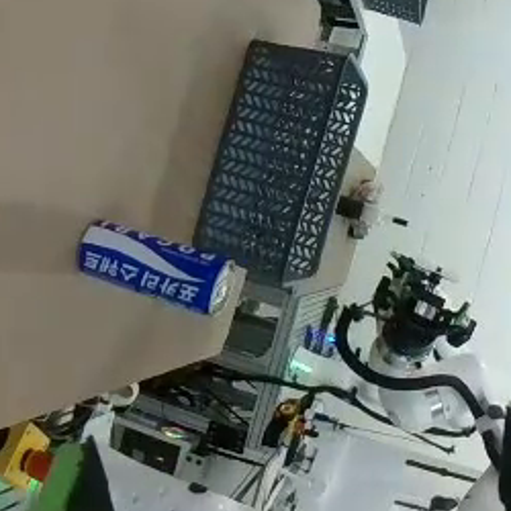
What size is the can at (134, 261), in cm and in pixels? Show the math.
Real span ≈ 14.2 cm
Endpoints: (79, 244), (230, 290)
Span in the image = √((230 − 79)² + (290 − 244)²) = 158 px
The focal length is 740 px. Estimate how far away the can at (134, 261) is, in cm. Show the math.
Depth = focal length × real span / span in the image = 740 × 14.2 / 158 = 66.5 cm
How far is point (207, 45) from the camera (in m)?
0.786
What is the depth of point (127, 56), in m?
0.620
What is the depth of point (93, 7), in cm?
53.9
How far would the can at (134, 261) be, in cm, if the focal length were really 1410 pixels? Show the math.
Depth = focal length × real span / span in the image = 1410 × 14.2 / 158 = 126.7 cm
